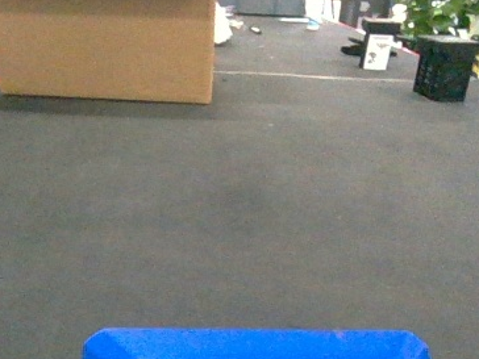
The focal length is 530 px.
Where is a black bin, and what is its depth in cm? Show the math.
Pixel: (446, 57)
Edge pixels: (443, 100), (449, 36)
Size in pixels = sqrt((449 - 443)^2 + (100 - 36)^2) = 64 px
True size: about 14.3 cm
Depth = focal length * true size / size in pixels = 530 * 14.3 / 64 = 118.4 cm
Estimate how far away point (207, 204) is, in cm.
70.2
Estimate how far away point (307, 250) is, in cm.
60.0
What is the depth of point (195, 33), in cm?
106.9
